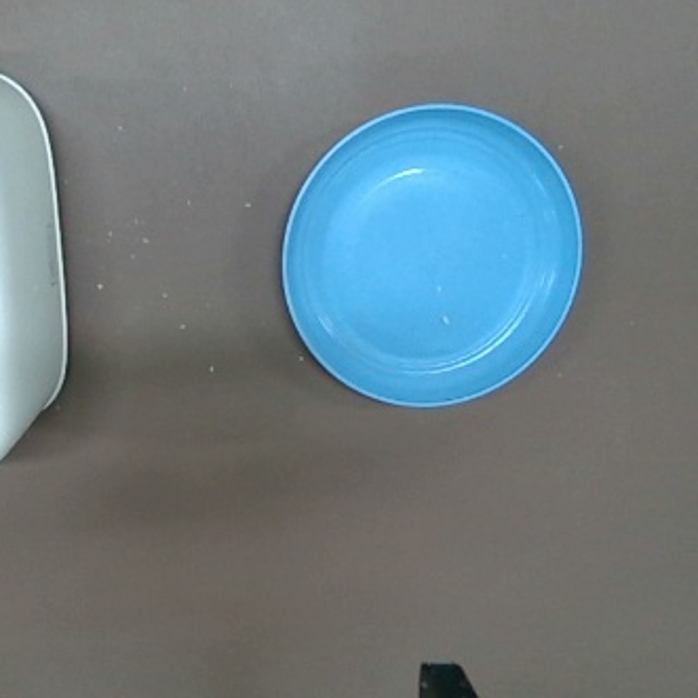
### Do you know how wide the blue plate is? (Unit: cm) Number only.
19.7

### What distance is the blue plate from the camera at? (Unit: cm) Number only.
55.1

